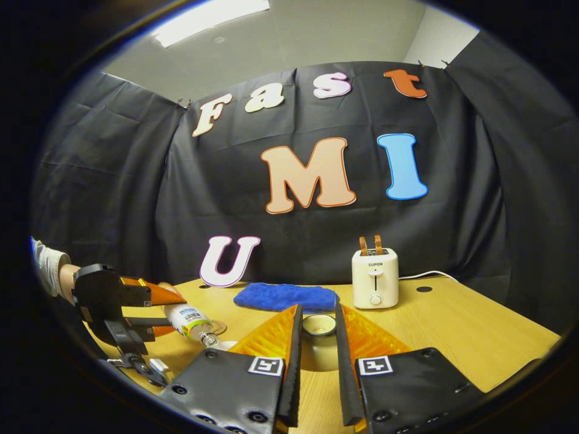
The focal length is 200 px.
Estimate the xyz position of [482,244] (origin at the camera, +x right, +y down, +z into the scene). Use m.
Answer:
(0.691, 0.111, 0.436)

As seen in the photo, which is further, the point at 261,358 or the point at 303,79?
the point at 303,79

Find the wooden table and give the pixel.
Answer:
(477, 337)

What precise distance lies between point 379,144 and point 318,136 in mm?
271

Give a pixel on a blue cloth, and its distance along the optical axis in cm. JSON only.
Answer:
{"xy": [285, 297], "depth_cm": 55.8}

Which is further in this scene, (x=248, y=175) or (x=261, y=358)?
(x=248, y=175)

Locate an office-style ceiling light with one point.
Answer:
(211, 18)

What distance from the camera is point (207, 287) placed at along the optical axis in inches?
31.68

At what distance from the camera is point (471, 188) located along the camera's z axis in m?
0.475

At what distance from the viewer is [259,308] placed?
539mm

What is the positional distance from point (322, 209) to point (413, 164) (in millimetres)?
419

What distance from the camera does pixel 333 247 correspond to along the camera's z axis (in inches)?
29.36

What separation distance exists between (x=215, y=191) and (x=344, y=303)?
84.1 centimetres

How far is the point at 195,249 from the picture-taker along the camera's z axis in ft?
3.221

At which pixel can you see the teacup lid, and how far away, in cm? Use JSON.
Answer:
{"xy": [319, 325], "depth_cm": 11.6}

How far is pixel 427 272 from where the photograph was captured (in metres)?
0.555

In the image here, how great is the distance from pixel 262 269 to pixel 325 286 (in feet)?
1.007

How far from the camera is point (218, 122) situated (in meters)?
1.052

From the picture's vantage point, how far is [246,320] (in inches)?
17.90

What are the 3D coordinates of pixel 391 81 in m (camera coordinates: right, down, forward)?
(0.496, -0.844, 0.686)

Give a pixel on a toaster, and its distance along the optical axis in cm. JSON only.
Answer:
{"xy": [376, 278], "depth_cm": 42.3}

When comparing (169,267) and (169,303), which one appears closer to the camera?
(169,303)
